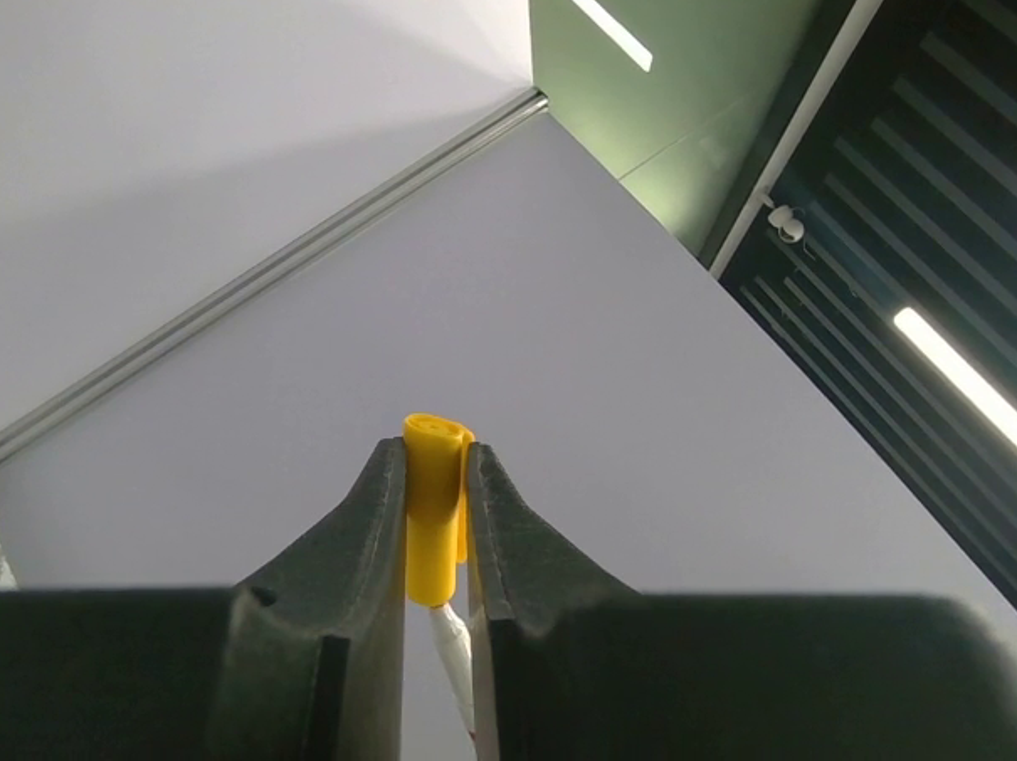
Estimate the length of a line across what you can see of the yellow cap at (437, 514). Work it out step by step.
Real span ≈ 4.1 cm
Edge pixels: (437, 417), (437, 605)
Span in pixels = 605 − 417 = 188 px
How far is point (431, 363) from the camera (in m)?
0.972
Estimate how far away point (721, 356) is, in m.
0.928
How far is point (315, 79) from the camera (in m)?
0.801
